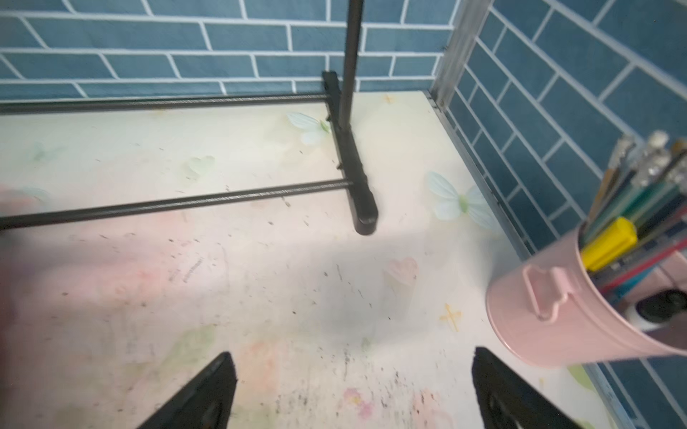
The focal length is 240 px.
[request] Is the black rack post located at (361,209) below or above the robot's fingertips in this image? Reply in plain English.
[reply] In the image, the black rack post located at (361,209) is above the robot's fingertips.
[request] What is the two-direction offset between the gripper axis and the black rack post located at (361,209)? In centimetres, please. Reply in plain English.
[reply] You'd move 1.5 centimeters right and 3.0 centimeters down.
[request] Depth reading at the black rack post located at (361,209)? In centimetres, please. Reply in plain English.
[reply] It's roughly 29.2 centimeters from the lens.
